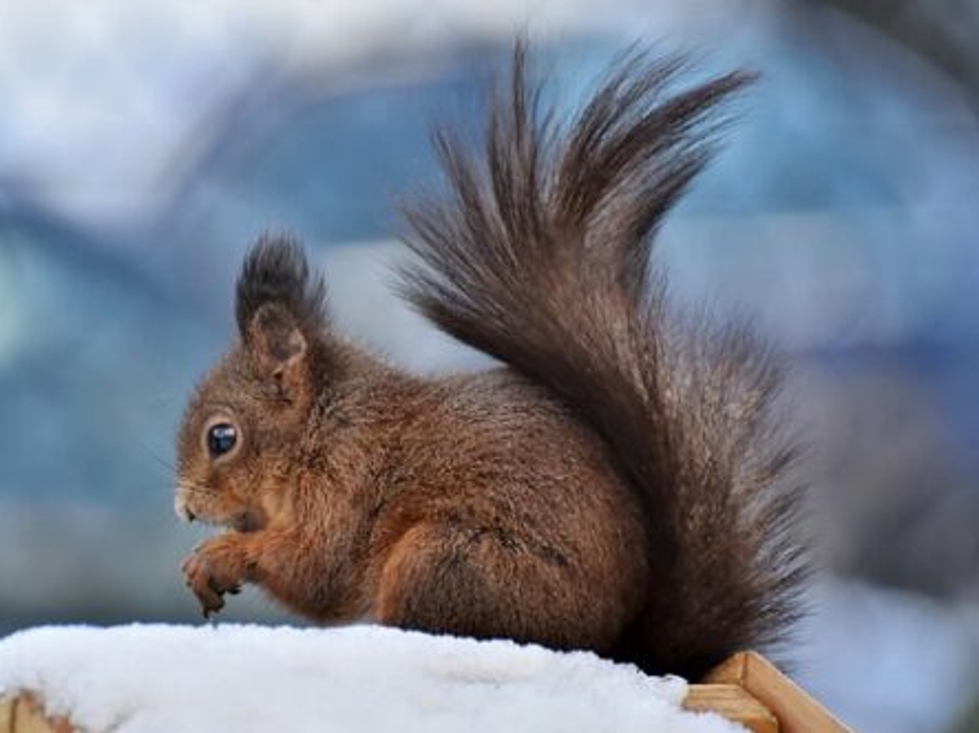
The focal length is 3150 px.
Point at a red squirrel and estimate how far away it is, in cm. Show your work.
Pixel: (527, 440)
Edges: (186, 572), (743, 330)
Size in the image = sqrt((743 - 186)^2 + (572 - 330)^2) = 607 px
Physical size: about 18.5 cm
Distance from the camera = focal length * physical size / size in the image = 3150 * 18.5 / 607 = 96.0 cm
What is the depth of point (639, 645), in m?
0.937
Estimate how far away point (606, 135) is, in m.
0.957
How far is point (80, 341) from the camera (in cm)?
136.6
